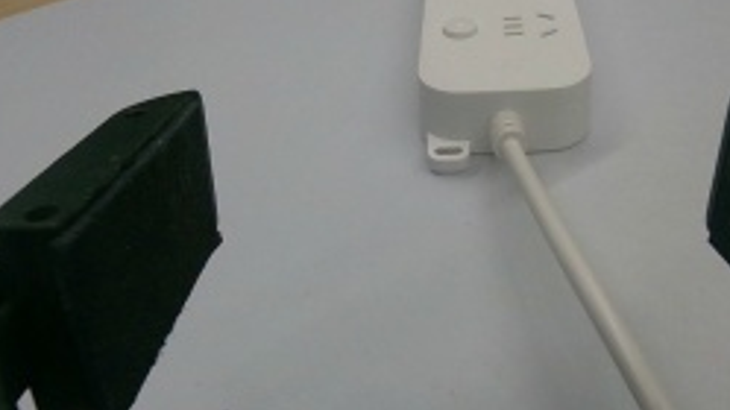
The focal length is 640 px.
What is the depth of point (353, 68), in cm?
31.5
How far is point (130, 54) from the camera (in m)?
0.349
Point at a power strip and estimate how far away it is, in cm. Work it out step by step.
Position in the image: (502, 51)
Edge pixels: (423, 35), (578, 26)
Size in pixels = √((578 - 423)² + (35 - 26)²) = 155 px
Physical size ≈ 6.6 cm
Distance = focal length × physical size / size in pixels = 640 × 6.6 / 155 = 27.3 cm
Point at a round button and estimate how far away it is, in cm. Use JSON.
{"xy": [458, 27], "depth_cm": 27.3}
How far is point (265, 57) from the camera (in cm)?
33.2
